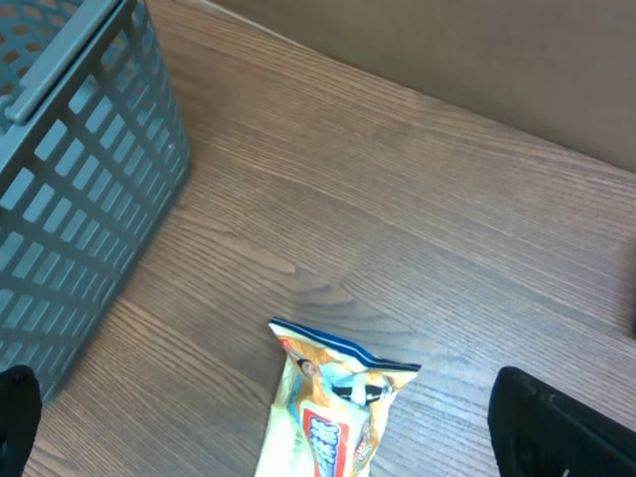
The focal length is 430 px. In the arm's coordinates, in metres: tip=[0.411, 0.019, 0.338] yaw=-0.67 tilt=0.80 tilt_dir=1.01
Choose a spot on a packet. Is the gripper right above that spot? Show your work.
Packet: at (339, 383)
Going straight down, the gripper lands at: (291, 391)
Gap right in the image ~ 0.041 m
Gap up in the image ~ 0.007 m
Image right, in the arm's axes = (cos(yaw), sin(yaw)) = (cos(-0.67), sin(-0.67)) = (0.784, -0.621)
Image up, in the arm's axes = (-sin(yaw), cos(yaw)) = (0.621, 0.784)
Move = gap right * image right + gap up * image up = 0.041 * (0.784, -0.621) + 0.007 * (0.621, 0.784) = (0.036, -0.020) m
Target = tip + move = (0.411, 0.019) + (0.036, -0.020) = (0.447, -0.001) m
Length of the move = sqrt(0.036**2 + (-0.020)**2) = 0.041 m
Lined up (within 0.02 m)? 0.041 >= 0.02, so no
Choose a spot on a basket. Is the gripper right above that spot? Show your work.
Basket: at (9, 143)
Going straight down, the gripper lands at: (291, 391)
Gap right in the image ~ -0.136 m
Gap up in the image ~ 0.118 m
Image right, in the arm's axes = (cos(yaw), sin(yaw)) = (cos(-0.67), sin(-0.67)) = (0.784, -0.621)
Image up, in the arm's axes = (-sin(yaw), cos(yaw)) = (0.621, 0.784)
Move = gap right * image right + gap up * image up = -0.136 * (0.784, -0.621) + 0.118 * (0.621, 0.784) = (-0.033, 0.177) m
Target = tip + move = (0.411, 0.019) + (-0.033, 0.177) = (0.378, 0.196) m
Length of the move = sqrt((-0.033)**2 + 0.177**2) = 0.180 m
Lined up (within 0.02 m)? 0.180 >= 0.02, so no
